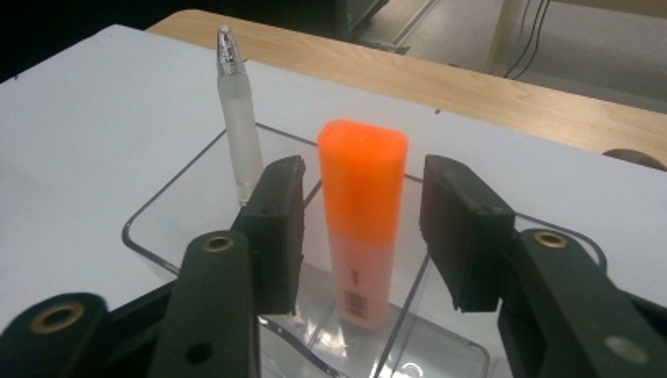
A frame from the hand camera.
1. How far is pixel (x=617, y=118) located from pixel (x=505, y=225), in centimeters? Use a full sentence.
Pixel (x=617, y=118) and pixel (x=505, y=225) sit about 32.0 centimetres from each other.
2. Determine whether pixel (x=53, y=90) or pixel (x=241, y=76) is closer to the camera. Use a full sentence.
Between pixel (x=53, y=90) and pixel (x=241, y=76), the one more in the foreground is pixel (x=241, y=76).
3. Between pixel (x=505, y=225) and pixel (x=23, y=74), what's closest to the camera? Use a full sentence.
Looking at pixel (x=505, y=225) and pixel (x=23, y=74), the camera sits closer to pixel (x=505, y=225).
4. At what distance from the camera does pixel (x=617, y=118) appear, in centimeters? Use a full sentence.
Pixel (x=617, y=118) lies at roughly 30.4 centimetres from the camera.
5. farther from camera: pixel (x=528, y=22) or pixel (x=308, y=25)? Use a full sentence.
Ranking pixel (x=528, y=22) and pixel (x=308, y=25) by depth, the farther comes out as pixel (x=528, y=22).
